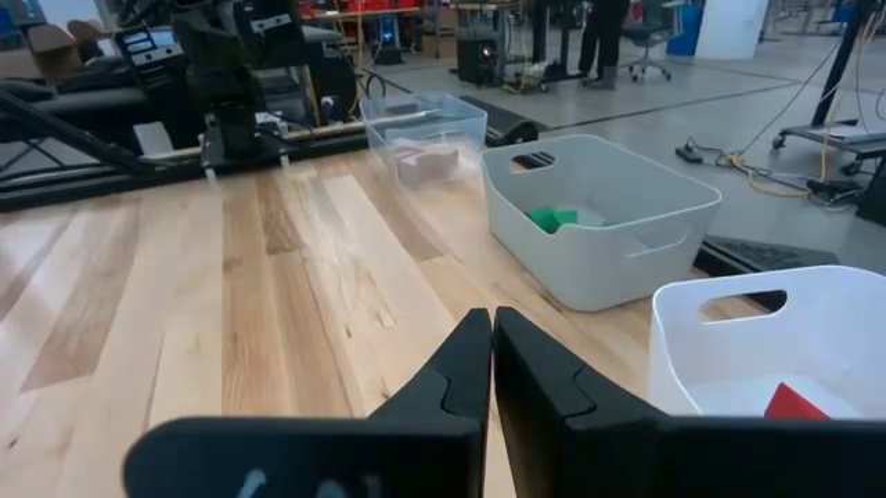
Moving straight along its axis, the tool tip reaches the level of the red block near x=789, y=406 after 9.4 centimetres.
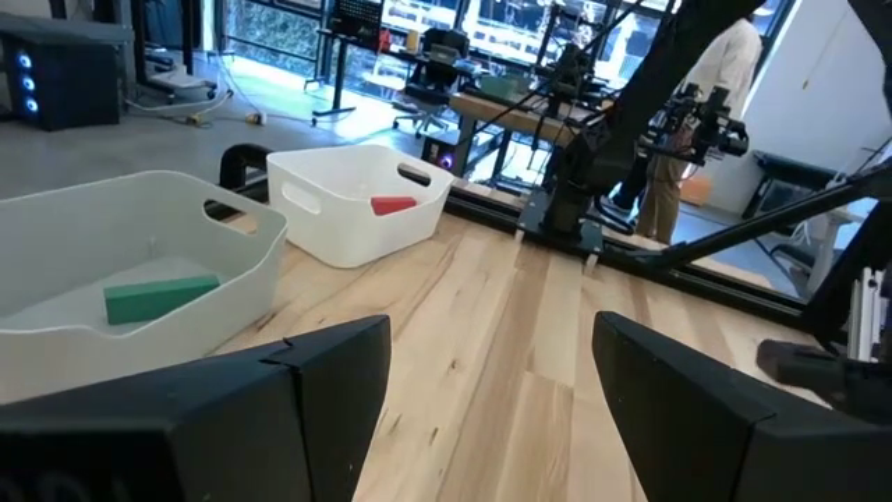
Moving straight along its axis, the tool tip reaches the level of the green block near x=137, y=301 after 18.9 centimetres.
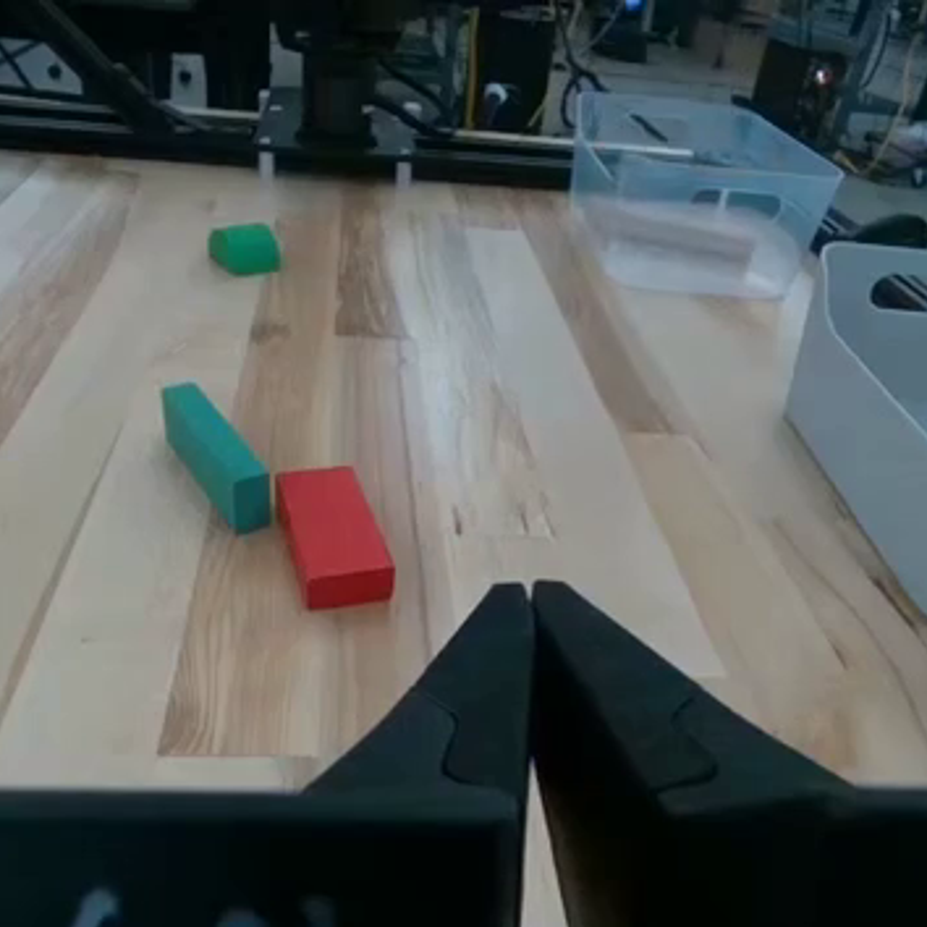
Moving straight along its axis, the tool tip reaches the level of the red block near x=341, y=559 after 16.1 centimetres.
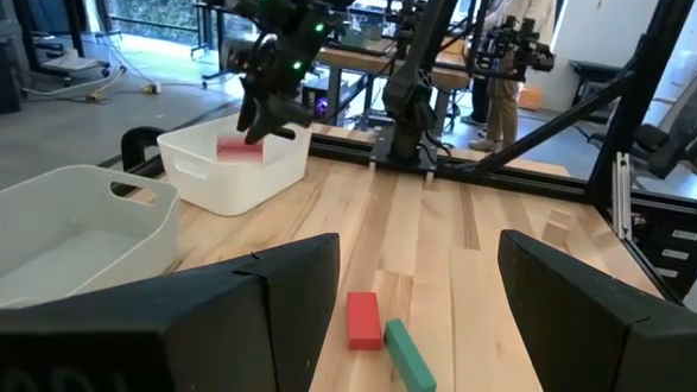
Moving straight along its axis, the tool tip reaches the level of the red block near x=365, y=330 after 19.0 centimetres.
